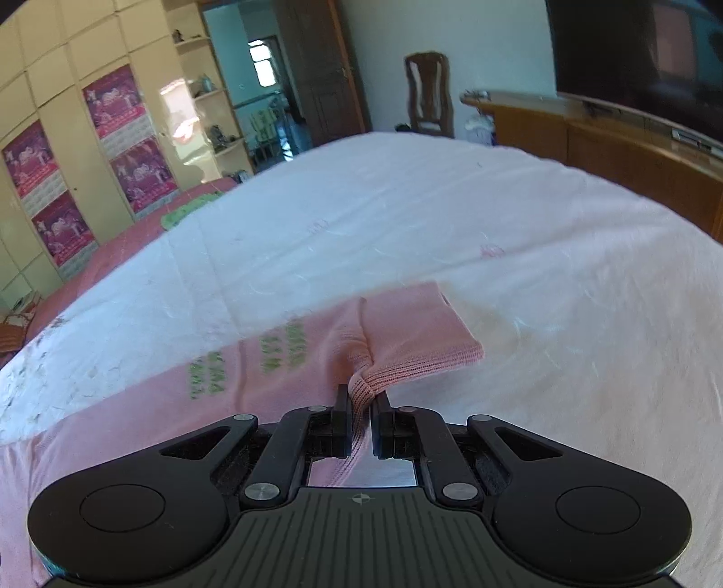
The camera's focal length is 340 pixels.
Question: Is the surface at x=394, y=67 further away from the camera than the wooden cabinet seen at x=610, y=145?
Answer: yes

Question: Is the surface at x=274, y=45 further away from the camera than the surface at x=337, y=319?
Answer: yes

Question: Is the surface at x=263, y=174 further away from the camera than the surface at x=303, y=241?
Answer: yes

Question: Is the surface at x=351, y=579 further away from the camera than the surface at x=427, y=259?
Answer: no

Question: Based on this photo, what's the distance between the surface at x=303, y=241 and the surface at x=394, y=67? Measure in inches.
Answer: 94.4

Question: What is the true 3D distance from the wooden cabinet seen at x=610, y=145 to the surface at x=274, y=45? Measure in inches.
Answer: 177.4

Question: If you measured straight from the surface at x=427, y=259 to the surface at x=351, y=579 with a ruler, what would you get? Measure in inches.
Answer: 10.2

